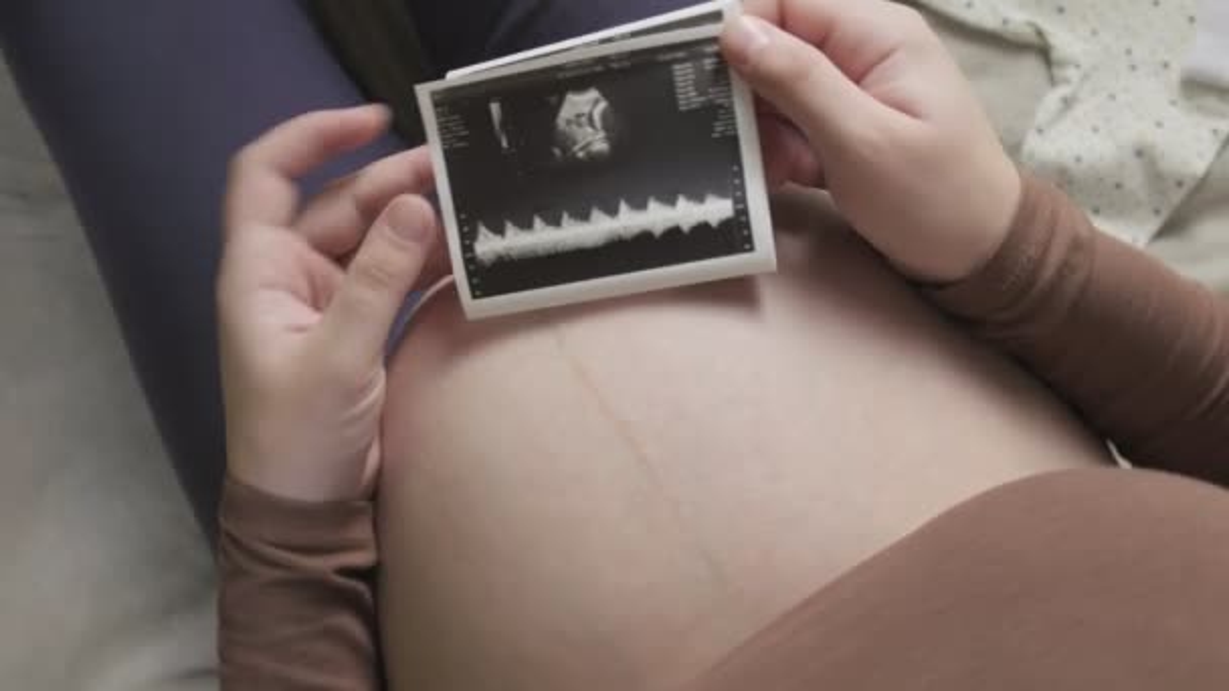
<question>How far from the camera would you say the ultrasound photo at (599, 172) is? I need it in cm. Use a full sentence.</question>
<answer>The ultrasound photo at (599, 172) appears at a camera distance of 61.1cm.</answer>
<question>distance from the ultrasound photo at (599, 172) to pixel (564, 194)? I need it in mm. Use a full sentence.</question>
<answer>Measured in 3D, the distance from the ultrasound photo at (599, 172) to pixel (564, 194) is 14mm.</answer>
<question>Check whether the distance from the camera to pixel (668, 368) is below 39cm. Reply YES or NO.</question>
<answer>NO.</answer>
